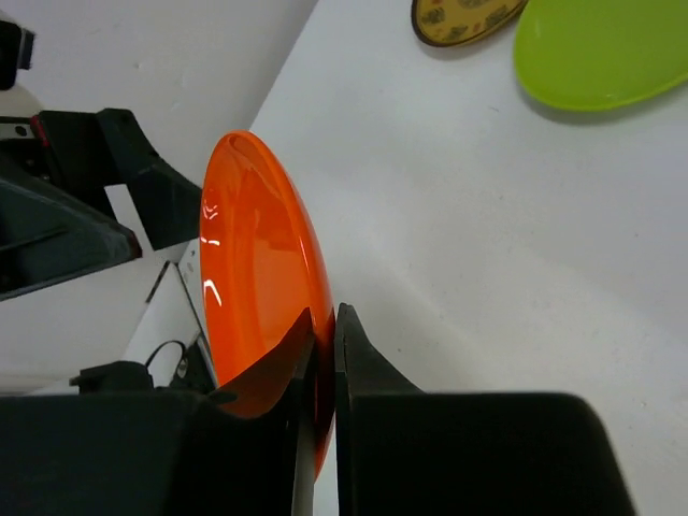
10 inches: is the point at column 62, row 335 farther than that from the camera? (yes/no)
yes
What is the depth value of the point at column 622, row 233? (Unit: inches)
about 10.2 inches
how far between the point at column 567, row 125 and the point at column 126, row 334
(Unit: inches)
about 30.5 inches
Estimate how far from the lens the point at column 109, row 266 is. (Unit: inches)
about 7.5 inches
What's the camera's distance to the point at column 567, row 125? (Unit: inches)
about 11.8 inches
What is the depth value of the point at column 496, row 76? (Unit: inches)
about 14.0 inches
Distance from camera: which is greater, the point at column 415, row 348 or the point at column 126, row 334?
the point at column 126, row 334
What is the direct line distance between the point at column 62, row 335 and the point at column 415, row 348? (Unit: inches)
about 26.1 inches
